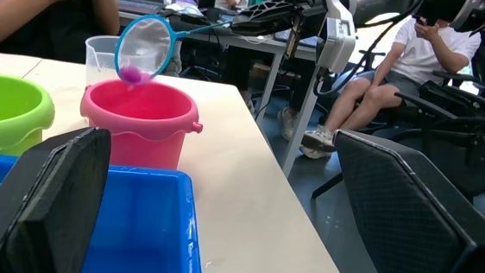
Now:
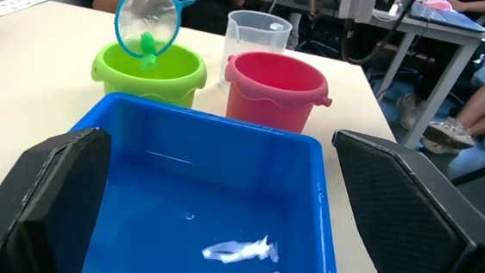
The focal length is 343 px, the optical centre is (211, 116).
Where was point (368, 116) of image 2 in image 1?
[246, 135]
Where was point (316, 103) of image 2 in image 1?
[186, 130]
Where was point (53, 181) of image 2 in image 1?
on the gripper
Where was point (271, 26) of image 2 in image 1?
[137, 51]
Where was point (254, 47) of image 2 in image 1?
[116, 75]
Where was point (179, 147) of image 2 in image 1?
hidden
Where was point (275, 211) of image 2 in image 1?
[149, 265]
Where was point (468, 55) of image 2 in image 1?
hidden
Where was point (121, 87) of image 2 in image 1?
out of view
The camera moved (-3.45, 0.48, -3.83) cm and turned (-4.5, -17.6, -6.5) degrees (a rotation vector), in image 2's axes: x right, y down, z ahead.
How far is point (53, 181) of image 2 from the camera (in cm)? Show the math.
Same point in image 1: it moves with the camera, so can't triangulate
Estimated depth ≈ 6.2 cm
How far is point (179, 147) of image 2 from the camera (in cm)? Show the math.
Same point in image 1: hidden, so can't triangulate
Estimated depth ≈ 31.8 cm
